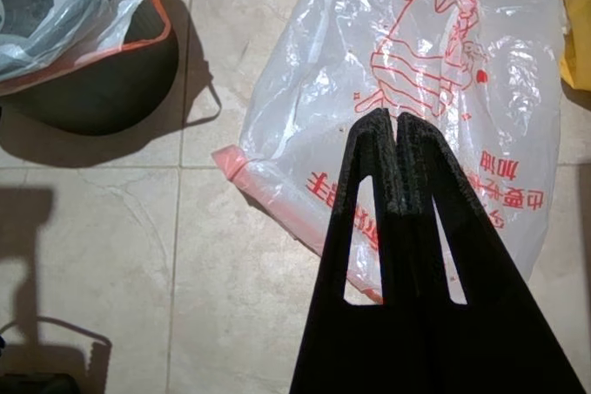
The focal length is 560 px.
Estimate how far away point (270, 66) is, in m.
0.622
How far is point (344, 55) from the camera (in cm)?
62.7
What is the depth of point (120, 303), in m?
0.643
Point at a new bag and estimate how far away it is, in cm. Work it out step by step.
Location: (419, 98)
Edges: (296, 6), (557, 153)
Apparent size = sqrt((557 - 296)^2 + (153 - 6)^2) = 300 px
Physical size: about 32.7 cm
Distance = focal length * physical size / apparent size = 560 * 32.7 / 300 = 61.0 cm
